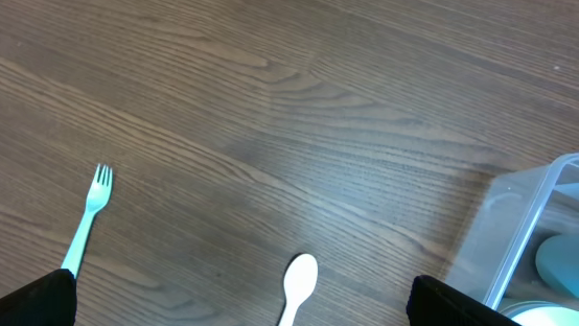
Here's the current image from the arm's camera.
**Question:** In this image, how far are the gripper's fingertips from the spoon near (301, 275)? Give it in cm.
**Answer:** about 28.6 centimetres

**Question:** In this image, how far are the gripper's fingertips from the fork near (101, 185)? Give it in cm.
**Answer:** about 33.8 centimetres

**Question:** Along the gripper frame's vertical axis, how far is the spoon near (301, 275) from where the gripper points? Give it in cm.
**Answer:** 19.1 centimetres down

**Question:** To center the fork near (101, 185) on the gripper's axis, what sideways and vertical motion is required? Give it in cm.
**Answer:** 16.6 centimetres left and 11.8 centimetres down

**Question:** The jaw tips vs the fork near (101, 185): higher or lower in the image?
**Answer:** lower

